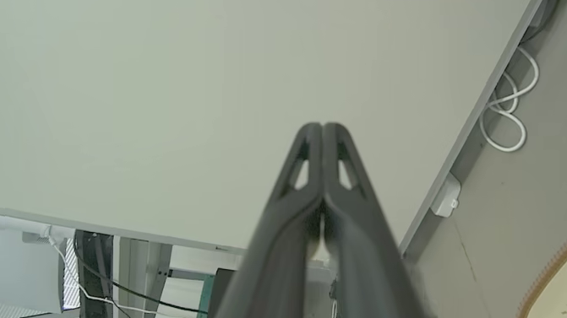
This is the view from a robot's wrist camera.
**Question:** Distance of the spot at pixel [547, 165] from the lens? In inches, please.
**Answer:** I'd estimate 27.0in.

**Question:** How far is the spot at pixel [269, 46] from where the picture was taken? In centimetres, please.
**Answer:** Close to 73.3cm.

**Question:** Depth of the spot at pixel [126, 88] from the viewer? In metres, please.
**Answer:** Estimated at 0.790m.

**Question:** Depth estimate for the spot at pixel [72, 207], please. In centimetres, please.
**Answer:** Around 97.4cm.

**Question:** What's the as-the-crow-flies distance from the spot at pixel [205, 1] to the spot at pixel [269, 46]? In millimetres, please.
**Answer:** They're about 133mm apart.

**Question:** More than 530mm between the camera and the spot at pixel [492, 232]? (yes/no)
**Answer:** yes

